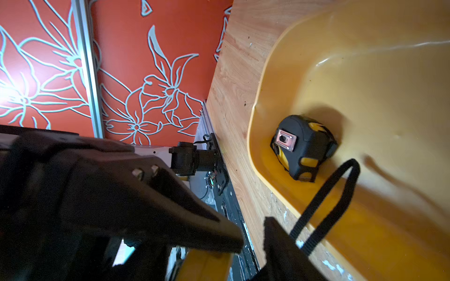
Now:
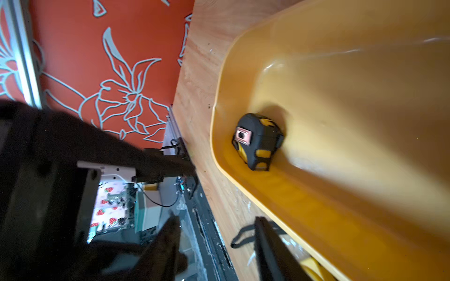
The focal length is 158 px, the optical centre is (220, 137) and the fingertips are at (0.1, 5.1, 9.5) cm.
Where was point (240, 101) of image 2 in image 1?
[283, 100]
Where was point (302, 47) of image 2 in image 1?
[367, 39]
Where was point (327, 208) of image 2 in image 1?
[394, 240]
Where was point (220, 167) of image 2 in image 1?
[257, 171]
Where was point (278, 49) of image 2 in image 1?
[335, 41]
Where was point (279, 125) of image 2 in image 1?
[332, 131]
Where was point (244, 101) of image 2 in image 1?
[288, 101]
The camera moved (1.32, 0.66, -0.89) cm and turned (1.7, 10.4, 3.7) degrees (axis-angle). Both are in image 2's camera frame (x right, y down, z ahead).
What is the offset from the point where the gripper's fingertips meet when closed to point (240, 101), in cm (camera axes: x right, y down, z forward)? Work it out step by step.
In image 1: (283, 100)
Lens distortion: small
With the camera's turn undone = (283, 100) rotated by (-1.7, -10.4, -3.7) degrees = (249, 104)
Parallax in x = 249 - 240 = 9 px, too small to triangulate
Estimated depth: about 23.7 cm
Right of the camera: about 3.0 cm
Down from the camera: about -5.1 cm
From the fingertips = (right, down, depth) - fingertips = (3.0, -5.1, 23.7) - (0.1, 5.1, 9.5) = (2.9, -10.2, 14.2) cm
If I closed now, would that point be between the fingertips? no
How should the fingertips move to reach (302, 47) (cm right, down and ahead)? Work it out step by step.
In image 1: (367, 39)
Lens distortion: small, but non-square pixels can throw off triangulation
Estimated depth: about 17.8 cm
Right of the camera: about 9.3 cm
Down from the camera: about -9.4 cm
From the fingertips = (right, down, depth) - fingertips = (9.3, -9.4, 17.8) - (0.1, 5.1, 9.5) = (9.2, -14.5, 8.3) cm
If I closed now, would that point be between the fingertips? no
